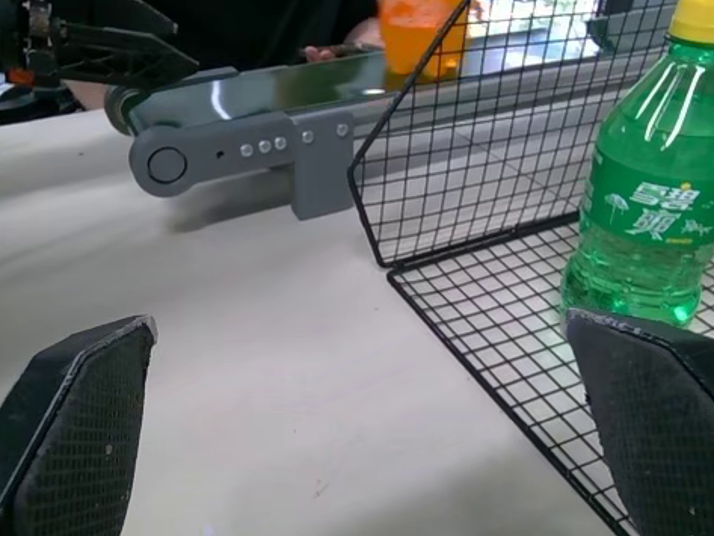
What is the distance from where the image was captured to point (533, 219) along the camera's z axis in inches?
15.70

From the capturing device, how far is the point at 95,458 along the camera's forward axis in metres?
0.071

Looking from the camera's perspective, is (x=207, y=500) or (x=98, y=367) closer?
(x=98, y=367)

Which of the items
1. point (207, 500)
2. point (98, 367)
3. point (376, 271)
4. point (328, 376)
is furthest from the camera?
point (376, 271)

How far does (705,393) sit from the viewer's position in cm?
7.1

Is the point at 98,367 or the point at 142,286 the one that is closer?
the point at 98,367

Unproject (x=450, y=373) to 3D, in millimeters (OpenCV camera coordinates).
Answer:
(45, 51, 287)

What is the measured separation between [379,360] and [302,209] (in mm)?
141

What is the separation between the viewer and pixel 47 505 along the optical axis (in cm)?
5.9

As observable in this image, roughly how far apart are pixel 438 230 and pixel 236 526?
23.3 centimetres

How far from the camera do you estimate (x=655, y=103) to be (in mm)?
244

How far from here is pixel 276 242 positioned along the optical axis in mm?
378

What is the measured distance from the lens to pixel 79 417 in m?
0.066

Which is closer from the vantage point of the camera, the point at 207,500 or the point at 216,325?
the point at 207,500

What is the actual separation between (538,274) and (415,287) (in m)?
0.074

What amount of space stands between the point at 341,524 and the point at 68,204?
0.315 m

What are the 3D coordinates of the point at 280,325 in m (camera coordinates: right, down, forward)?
(-0.041, 0.030, 0.310)

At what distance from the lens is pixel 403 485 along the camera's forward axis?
0.766 feet

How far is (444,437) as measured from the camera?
25.5cm

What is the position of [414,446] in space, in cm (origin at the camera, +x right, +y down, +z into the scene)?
(2.4, 7.5, 25.0)

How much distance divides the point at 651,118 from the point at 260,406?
0.201m

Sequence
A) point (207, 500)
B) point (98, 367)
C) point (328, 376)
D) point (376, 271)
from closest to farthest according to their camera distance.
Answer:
1. point (98, 367)
2. point (207, 500)
3. point (328, 376)
4. point (376, 271)

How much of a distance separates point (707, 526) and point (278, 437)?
199mm
